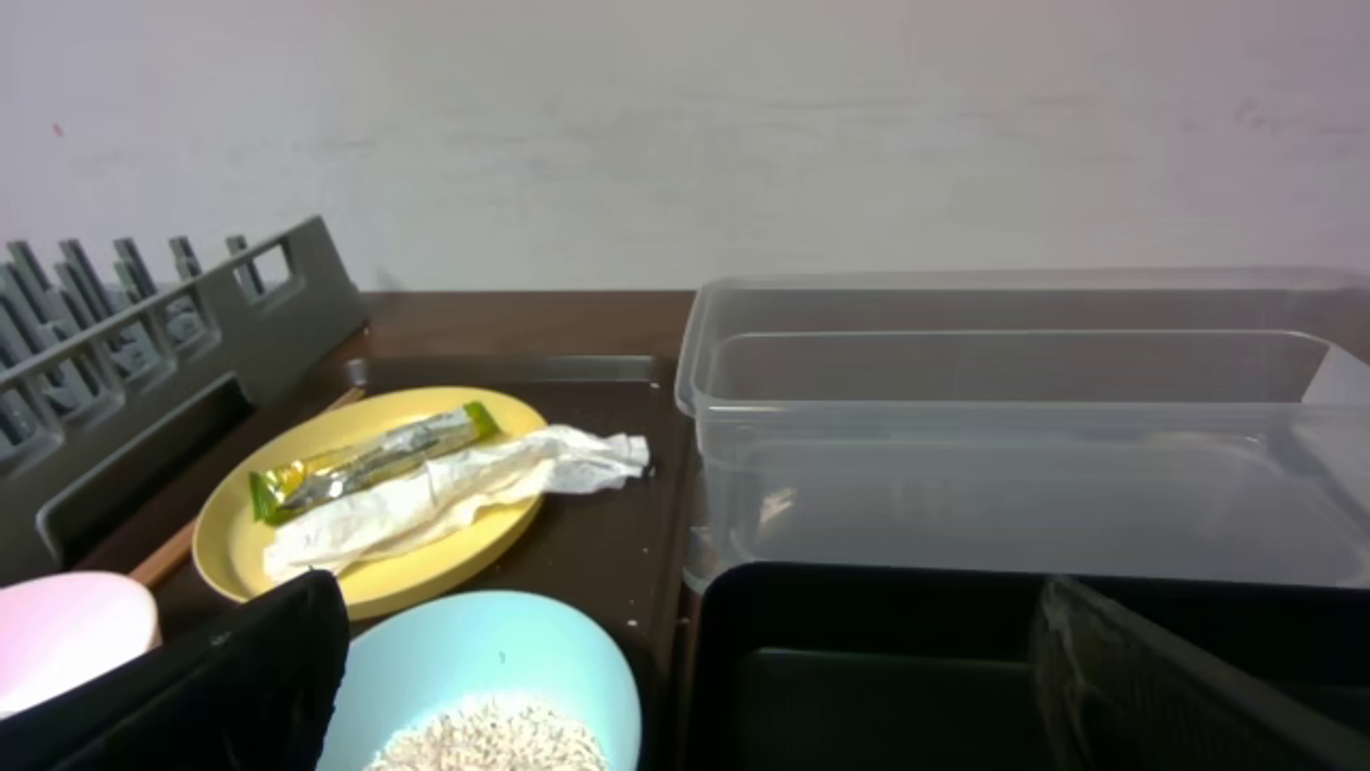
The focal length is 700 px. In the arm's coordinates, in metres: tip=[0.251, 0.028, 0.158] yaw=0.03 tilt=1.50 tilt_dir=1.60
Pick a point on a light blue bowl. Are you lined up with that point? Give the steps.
Light blue bowl: at (482, 641)
Where the gripper would land if it went straight down: below the image
Offset right in the image ≈ -0.091 m
Offset up in the image ≈ 0.122 m
Image right, in the arm's axes = (cos(yaw), sin(yaw)) = (cos(0.03), sin(0.03)) = (1.000, 0.030)
Image up, in the arm's axes = (-sin(yaw), cos(yaw)) = (-0.030, 1.000)
Move = offset right × image right + offset up × image up = -0.091 × (1.000, 0.030) + 0.122 × (-0.030, 1.000) = (-0.095, 0.119) m
New position = tip + move = (0.251, 0.028) + (-0.095, 0.119) = (0.156, 0.147) m
Length of the move = √((-0.095)² + 0.119²) = 0.152 m
Lined up (within 0.02 m)? 0.152 ≥ 0.02, so no
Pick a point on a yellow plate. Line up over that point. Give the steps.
Yellow plate: at (397, 581)
Where the gripper would land if it went straight down: below the image
Offset right in the image ≈ -0.152 m
Offset up in the image ≈ 0.178 m
Image right, in the arm's axes = (cos(yaw), sin(yaw)) = (cos(0.03), sin(0.03)) = (1.000, 0.030)
Image up, in the arm's axes = (-sin(yaw), cos(yaw)) = (-0.030, 1.000)
Move = offset right × image right + offset up × image up = -0.152 × (1.000, 0.030) + 0.178 × (-0.030, 1.000) = (-0.157, 0.173) m
New position = tip + move = (0.251, 0.028) + (-0.157, 0.173) = (0.094, 0.201) m
Length of the move = √((-0.157)² + 0.173²) = 0.234 m
Already lined up (within 0.02 m)? 0.234 ≥ 0.02, so no
